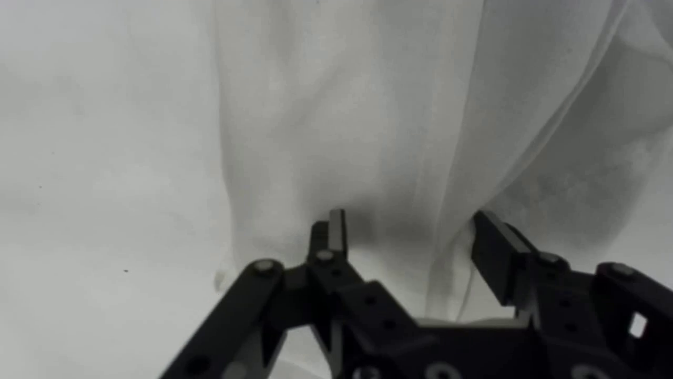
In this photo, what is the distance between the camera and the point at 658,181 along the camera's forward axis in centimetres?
18.2

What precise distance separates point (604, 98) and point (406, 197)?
0.309 ft

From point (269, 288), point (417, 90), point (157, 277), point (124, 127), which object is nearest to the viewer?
point (269, 288)

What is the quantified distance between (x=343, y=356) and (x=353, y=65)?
0.399 ft

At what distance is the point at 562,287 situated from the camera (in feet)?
0.34

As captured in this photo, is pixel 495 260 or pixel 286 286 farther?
pixel 495 260

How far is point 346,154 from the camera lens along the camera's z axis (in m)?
0.18

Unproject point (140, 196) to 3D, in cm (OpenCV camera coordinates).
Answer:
(-12.3, 0.3, 23.9)

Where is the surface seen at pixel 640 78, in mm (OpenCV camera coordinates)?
(126, -47, 161)

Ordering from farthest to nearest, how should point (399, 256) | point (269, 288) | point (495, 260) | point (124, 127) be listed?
point (124, 127)
point (399, 256)
point (495, 260)
point (269, 288)

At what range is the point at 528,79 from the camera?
0.16 m

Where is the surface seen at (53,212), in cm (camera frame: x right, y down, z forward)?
(-18.8, 1.4, 25.5)

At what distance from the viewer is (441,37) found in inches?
6.47

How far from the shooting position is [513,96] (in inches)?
6.42

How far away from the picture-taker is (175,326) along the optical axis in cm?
27.0

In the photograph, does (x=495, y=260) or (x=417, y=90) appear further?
(x=417, y=90)

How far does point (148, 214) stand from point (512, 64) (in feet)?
0.72

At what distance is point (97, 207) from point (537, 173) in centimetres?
25.7

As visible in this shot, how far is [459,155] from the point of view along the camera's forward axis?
6.76 inches

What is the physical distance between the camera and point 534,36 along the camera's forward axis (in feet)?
0.51

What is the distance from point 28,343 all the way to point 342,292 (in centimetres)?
33.1

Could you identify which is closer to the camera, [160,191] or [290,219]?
[290,219]

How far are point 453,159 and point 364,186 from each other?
0.04m
